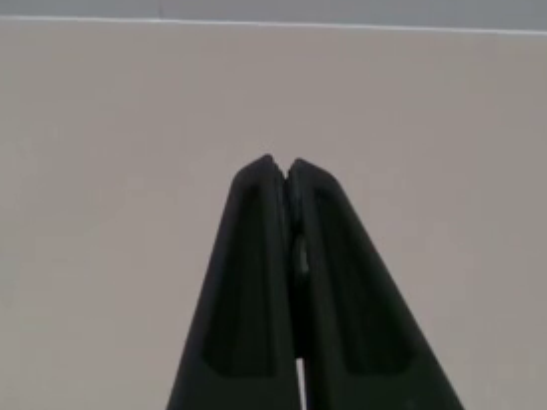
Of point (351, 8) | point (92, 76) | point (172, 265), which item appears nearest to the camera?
point (172, 265)

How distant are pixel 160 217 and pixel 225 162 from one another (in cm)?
7.9

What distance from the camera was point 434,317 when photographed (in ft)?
1.294

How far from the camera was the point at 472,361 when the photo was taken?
37.1 cm

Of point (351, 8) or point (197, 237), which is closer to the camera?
point (197, 237)

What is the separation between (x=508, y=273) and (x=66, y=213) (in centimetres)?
30.8

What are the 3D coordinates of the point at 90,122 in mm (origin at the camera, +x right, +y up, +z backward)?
(-164, 73, -566)

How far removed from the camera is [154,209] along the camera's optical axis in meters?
0.473

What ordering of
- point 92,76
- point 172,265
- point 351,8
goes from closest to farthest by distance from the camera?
point 172,265 → point 92,76 → point 351,8

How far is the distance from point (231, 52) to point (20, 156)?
246 mm

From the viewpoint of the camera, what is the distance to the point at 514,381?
361 millimetres

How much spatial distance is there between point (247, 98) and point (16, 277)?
0.269m

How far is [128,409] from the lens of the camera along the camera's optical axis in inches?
13.68

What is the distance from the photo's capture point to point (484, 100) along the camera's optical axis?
0.587 meters

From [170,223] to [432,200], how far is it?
0.627ft

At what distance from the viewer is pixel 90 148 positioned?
535 millimetres

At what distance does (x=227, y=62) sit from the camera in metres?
0.647

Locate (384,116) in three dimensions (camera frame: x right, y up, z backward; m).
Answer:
(0.095, 0.076, -0.568)

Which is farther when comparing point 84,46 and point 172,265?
point 84,46

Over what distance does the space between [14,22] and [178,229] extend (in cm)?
43.9

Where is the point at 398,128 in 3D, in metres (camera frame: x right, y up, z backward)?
(0.104, 0.064, -0.554)

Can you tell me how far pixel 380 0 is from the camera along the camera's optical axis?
764mm

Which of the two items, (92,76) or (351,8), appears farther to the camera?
(351,8)
